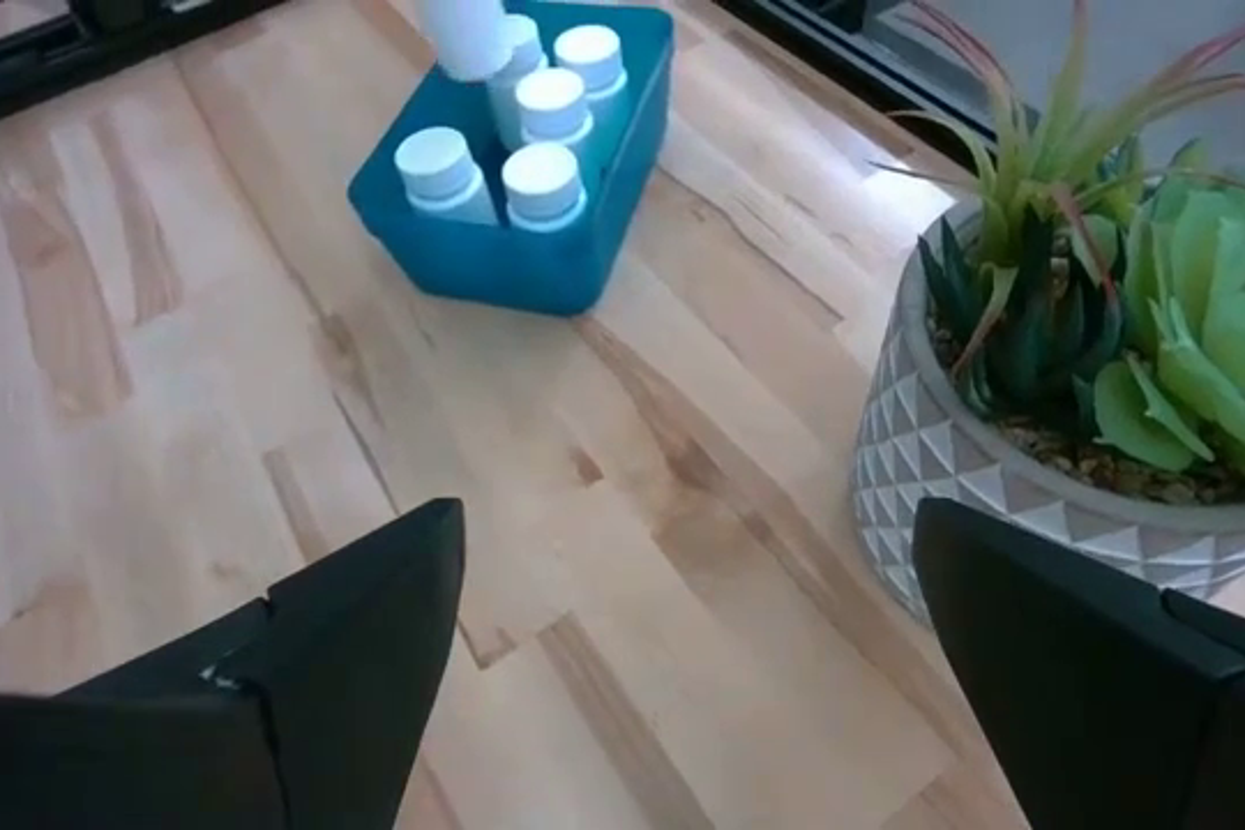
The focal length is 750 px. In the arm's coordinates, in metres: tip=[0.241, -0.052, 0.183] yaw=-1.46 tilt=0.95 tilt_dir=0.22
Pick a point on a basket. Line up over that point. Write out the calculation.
Basket: pixel (478, 250)
Where the gripper would land: (744, 758)
Error right in the image ≈ -0.109 m
Error up in the image ≈ 0.218 m
Image right, in the arm's axes = (cos(yaw), sin(yaw)) = (cos(-1.46), sin(-1.46)) = (0.111, -0.994)
Image up, in the arm's axes = (-sin(yaw), cos(yaw)) = (0.994, 0.111)
Move = error right × image right + error up × image up = -0.109 × (0.111, -0.994) + 0.218 × (0.994, 0.111) = (0.205, 0.133) m
New position = tip + move = (0.241, -0.052) + (0.205, 0.133) = (0.446, 0.081) m
Length of the move = √(0.205² + 0.133²) = 0.244 m
Lined up before the move (within 0.02 m)? 0.244 ≥ 0.02, so no
